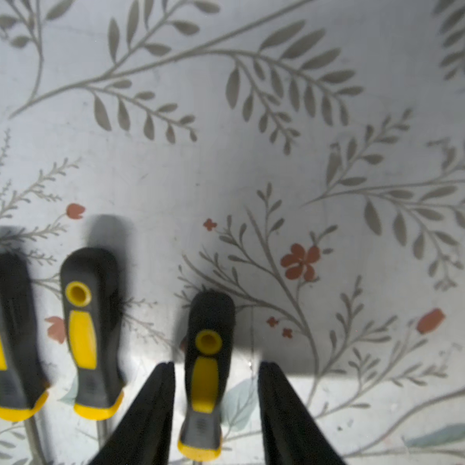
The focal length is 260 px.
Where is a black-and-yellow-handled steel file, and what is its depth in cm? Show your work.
Location: (211, 309)
Endpoints: (185, 373), (227, 378)
Span in the image = √((227 - 185)² + (378 - 373)²) = 42 px
Actual span ≈ 1.4 cm
Distance = focal length · actual span / span in the image = 260 · 1.4 / 42 = 8.7 cm
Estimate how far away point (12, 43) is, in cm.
8.3
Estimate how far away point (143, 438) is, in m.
0.061
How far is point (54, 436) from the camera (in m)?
0.120
